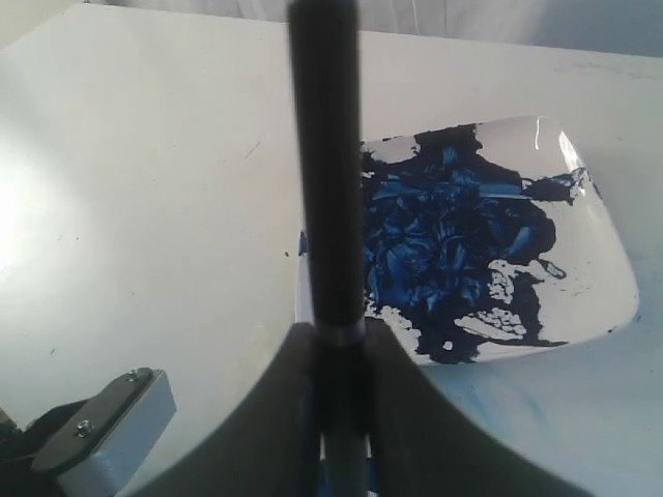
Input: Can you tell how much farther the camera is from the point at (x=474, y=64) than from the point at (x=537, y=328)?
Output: By about 26.4 cm.
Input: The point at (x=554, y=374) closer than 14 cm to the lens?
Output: Nope.
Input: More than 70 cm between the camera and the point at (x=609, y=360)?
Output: Nope.
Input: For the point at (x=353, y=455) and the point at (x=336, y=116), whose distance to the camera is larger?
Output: The point at (x=353, y=455) is more distant.
